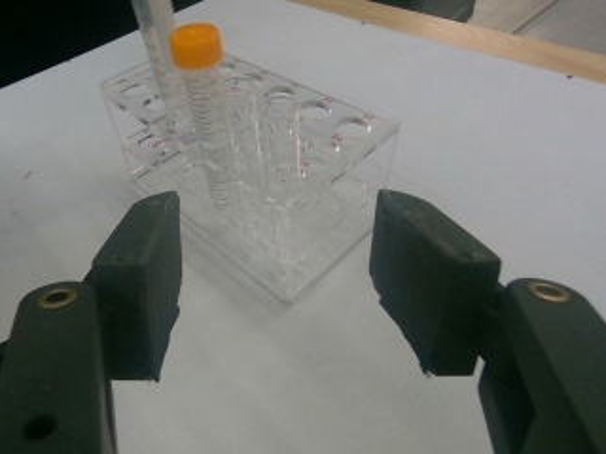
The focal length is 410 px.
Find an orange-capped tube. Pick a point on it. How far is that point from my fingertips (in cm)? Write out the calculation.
Where the fingertips would meet: pixel (280, 250), depth ≈ 11.2 cm
Orange-capped tube: pixel (196, 48), depth ≈ 16.1 cm
Ahead = object depth - fingertip depth = 16.1 - 11.2 = 4.9 cm
Right of the fingertips ≈ -2.9 cm
Down from the fingertips ≈ -7.7 cm
Total distance = sqrt(ahead^2 + right^2 + down^2) = sqrt(4.9^2 + (-2.9)^2 + (-7.7)^2) = 9.6 cm
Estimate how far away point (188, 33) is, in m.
0.17
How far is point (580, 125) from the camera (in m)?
0.30
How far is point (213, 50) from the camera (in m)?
0.16
